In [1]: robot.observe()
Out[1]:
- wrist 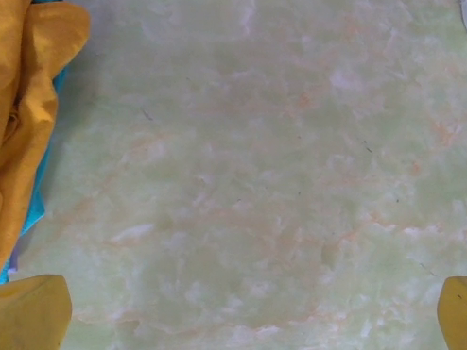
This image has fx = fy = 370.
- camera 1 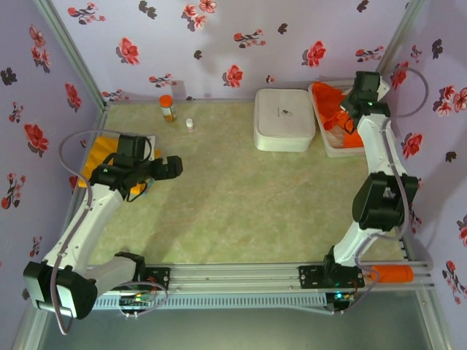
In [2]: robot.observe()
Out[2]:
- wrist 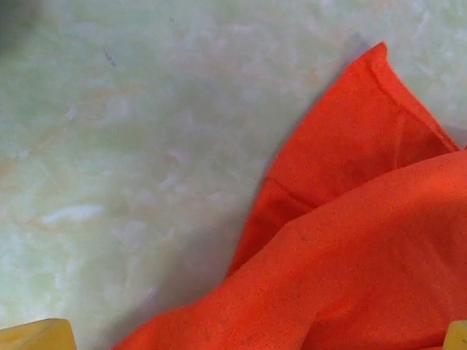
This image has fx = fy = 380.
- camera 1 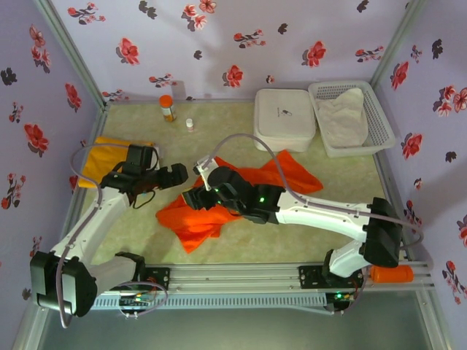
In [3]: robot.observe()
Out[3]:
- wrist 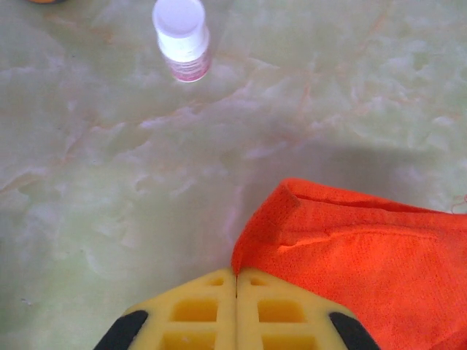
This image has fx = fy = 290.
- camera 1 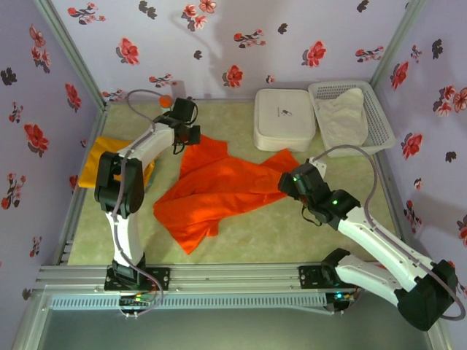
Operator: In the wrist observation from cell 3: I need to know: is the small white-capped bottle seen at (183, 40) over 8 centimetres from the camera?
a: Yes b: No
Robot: a
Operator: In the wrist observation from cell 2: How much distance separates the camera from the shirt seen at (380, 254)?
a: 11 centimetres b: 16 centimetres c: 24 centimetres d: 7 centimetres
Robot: c
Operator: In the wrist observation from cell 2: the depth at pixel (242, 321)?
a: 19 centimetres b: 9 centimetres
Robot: a
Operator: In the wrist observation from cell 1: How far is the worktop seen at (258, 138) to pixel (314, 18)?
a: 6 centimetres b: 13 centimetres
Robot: b
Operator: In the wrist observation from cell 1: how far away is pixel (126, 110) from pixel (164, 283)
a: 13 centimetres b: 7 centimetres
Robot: a
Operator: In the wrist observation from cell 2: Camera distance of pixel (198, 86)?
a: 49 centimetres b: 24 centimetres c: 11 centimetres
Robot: b
